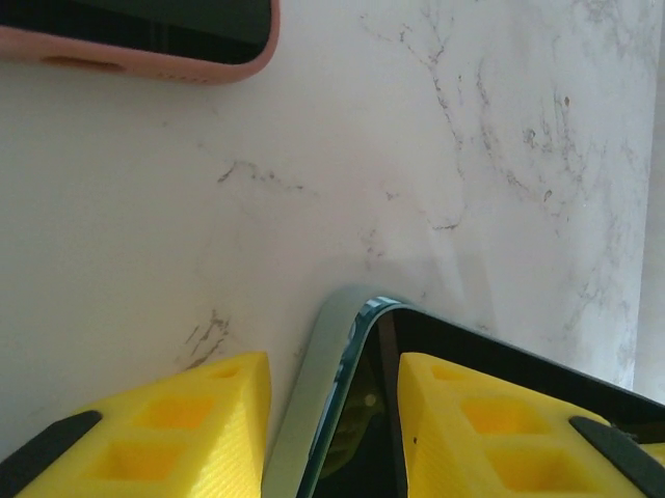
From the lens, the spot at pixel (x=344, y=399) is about 0.10 m away.
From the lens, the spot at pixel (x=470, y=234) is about 0.17 m away.
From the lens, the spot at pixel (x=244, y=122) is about 0.09 m away.
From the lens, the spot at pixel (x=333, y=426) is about 0.10 m away.
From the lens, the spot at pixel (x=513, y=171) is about 0.20 m away.
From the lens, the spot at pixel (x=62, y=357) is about 0.07 m away.
